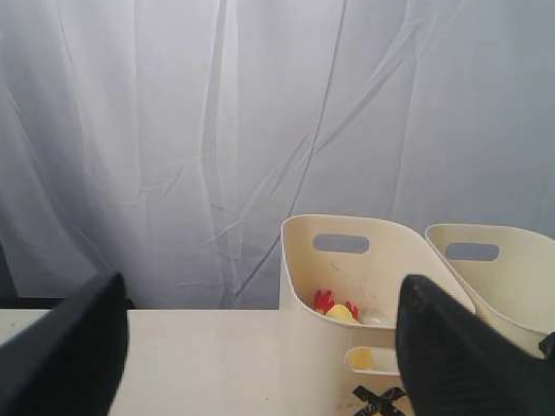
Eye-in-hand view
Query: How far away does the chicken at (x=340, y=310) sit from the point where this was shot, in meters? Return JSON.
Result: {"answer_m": 0.609}
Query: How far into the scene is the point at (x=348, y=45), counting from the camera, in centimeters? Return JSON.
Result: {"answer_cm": 73.3}
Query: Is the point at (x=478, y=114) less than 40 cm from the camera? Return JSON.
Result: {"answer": false}
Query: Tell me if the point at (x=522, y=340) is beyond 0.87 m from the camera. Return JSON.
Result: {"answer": false}
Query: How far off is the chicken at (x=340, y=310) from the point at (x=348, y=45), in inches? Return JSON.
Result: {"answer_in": 14.6}
